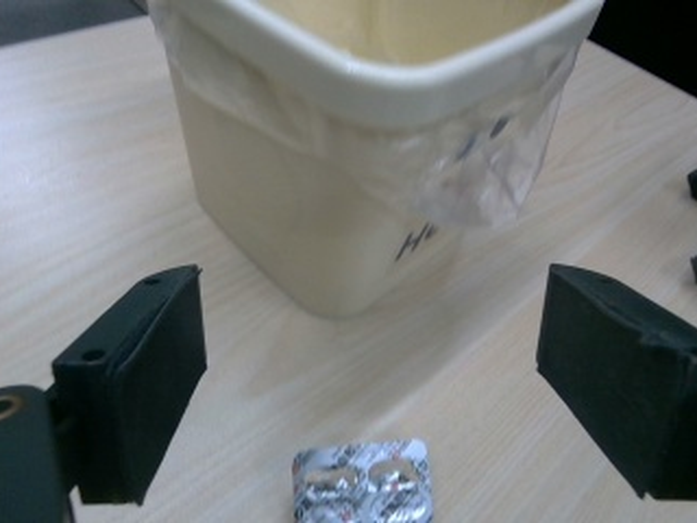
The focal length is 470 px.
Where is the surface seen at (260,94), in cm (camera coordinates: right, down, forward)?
(-3.2, -6.0, 17.0)

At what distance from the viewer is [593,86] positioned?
460 mm

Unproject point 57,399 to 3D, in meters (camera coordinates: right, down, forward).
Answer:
(-0.040, 0.019, 0.064)

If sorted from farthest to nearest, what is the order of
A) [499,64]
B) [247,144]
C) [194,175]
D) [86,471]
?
[194,175], [247,144], [499,64], [86,471]

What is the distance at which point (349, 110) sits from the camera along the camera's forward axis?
0.143m

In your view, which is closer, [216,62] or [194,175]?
[216,62]

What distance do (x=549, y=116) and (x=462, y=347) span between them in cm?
12.6

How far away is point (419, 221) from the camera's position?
224 millimetres

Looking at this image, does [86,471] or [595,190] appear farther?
[595,190]

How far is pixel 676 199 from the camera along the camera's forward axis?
1.223ft

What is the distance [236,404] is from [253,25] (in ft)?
0.534

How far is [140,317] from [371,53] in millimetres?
286

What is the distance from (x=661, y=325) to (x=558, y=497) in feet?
0.601

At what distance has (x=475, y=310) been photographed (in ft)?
0.912

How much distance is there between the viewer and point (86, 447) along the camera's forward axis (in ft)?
0.216

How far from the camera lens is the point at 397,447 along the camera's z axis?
0.653 ft

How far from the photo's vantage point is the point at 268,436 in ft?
0.710

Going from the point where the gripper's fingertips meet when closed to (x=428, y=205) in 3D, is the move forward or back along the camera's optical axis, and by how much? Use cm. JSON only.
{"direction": "forward", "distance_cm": 7.3}

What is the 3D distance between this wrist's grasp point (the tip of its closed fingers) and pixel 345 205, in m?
0.078

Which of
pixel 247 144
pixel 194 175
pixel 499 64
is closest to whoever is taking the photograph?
pixel 499 64

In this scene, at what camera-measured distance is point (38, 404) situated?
2.39 inches

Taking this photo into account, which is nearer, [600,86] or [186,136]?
[186,136]

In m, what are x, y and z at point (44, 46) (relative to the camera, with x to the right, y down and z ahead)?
(-0.247, -0.175, 0.376)

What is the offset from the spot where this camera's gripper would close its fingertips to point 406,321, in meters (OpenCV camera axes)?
(0.025, 0.026, 0.153)

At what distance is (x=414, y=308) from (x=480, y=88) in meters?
0.142

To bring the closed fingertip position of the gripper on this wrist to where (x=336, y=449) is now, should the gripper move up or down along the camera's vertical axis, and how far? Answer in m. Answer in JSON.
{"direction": "down", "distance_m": 0.070}

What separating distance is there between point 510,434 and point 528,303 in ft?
0.276
